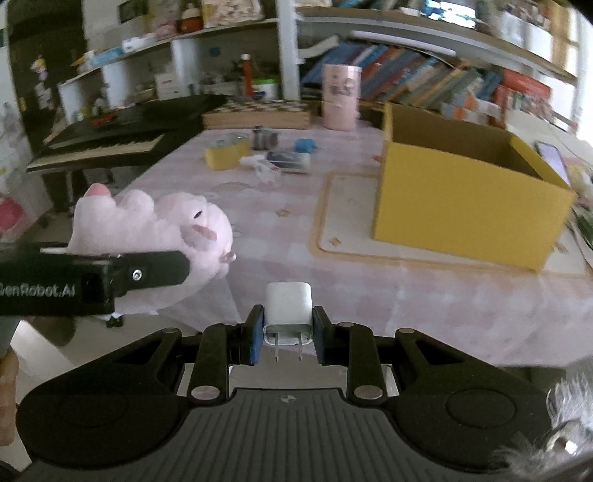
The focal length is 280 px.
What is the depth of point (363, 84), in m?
0.70
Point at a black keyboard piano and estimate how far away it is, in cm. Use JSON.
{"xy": [111, 145], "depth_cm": 67.8}
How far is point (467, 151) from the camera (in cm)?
37.1
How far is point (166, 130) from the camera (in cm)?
66.1
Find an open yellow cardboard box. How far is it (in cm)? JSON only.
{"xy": [463, 185], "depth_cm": 22.7}
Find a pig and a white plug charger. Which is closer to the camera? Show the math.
Pig: at (156, 230), depth ≈ 13.8 cm
White plug charger: at (288, 313), depth ≈ 11.8 cm
Compare the depths: 11.8 < 13.8
Answer: white plug charger
